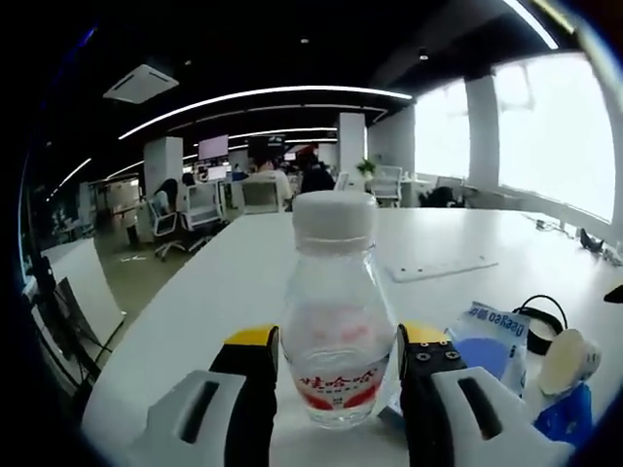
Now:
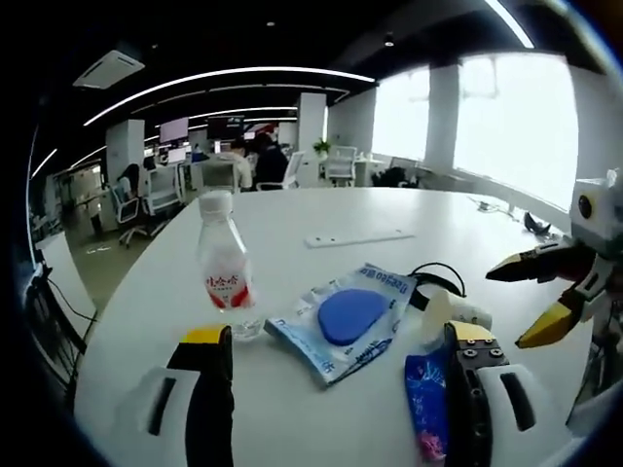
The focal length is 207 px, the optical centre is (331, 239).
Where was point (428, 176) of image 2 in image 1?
[474, 195]
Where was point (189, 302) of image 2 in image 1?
hidden
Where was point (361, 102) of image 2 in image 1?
[400, 121]
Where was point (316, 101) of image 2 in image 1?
[355, 121]
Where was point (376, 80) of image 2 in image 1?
[413, 97]
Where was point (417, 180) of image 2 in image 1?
[463, 199]
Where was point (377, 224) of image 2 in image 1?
[457, 249]
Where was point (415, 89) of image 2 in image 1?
[452, 105]
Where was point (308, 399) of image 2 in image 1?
out of view
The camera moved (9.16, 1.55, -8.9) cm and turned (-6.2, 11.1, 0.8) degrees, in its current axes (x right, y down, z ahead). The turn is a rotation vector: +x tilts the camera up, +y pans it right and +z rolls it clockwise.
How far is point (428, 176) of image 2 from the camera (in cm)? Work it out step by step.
Match in image 1: (474, 195)
Lens distortion: too large to triangulate
Depth by eye ≈ 250.2 cm
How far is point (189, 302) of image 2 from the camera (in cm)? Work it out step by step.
Match in image 1: hidden, so can't triangulate
Depth by eye ≈ 26.0 cm
